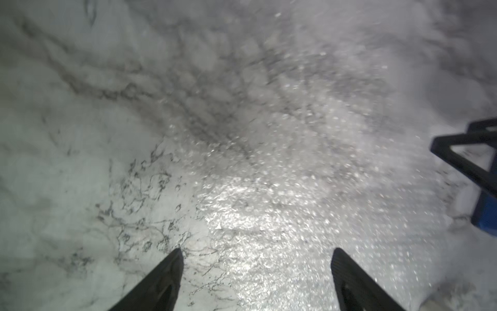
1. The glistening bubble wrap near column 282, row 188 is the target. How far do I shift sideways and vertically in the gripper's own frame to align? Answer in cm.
right by 3.1 / down by 2.0
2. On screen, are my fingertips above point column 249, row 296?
yes
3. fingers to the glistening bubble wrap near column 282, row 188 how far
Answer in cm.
9.2
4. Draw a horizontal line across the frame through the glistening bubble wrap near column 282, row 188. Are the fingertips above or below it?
below
